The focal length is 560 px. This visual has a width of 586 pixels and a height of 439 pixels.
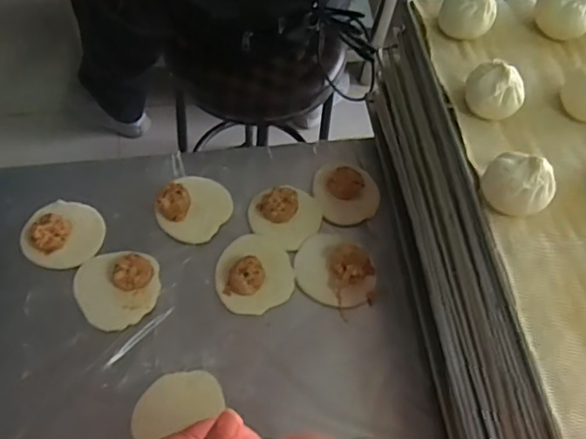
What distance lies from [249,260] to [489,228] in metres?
0.25

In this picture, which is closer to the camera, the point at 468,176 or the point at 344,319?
the point at 468,176

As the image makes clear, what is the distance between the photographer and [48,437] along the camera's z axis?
52.5 cm

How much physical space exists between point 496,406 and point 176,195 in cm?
38.4

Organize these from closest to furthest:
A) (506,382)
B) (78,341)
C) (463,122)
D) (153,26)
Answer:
(506,382)
(463,122)
(78,341)
(153,26)

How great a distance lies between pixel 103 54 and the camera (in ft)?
4.61

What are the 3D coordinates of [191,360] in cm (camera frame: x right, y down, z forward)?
(-10.4, 14.4, 57.3)

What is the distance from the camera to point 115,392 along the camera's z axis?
1.808ft

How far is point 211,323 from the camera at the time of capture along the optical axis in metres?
0.60

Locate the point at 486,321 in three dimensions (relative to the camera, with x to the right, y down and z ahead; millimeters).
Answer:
(162, 86, 478)

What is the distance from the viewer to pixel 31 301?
591 millimetres

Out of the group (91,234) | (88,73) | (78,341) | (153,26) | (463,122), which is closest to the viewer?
(463,122)

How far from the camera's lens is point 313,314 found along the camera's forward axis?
2.006 feet

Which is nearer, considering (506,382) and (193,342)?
(506,382)

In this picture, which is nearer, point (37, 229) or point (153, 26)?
point (37, 229)

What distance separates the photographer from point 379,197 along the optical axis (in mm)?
676

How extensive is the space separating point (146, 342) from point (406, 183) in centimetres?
33.2

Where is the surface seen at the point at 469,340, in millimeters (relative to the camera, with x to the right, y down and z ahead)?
(158, 108, 507)

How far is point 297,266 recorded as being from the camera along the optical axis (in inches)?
24.86

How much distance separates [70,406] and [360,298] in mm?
315

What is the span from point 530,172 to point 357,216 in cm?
25.5

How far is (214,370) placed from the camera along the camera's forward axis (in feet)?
1.87

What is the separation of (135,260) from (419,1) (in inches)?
16.15
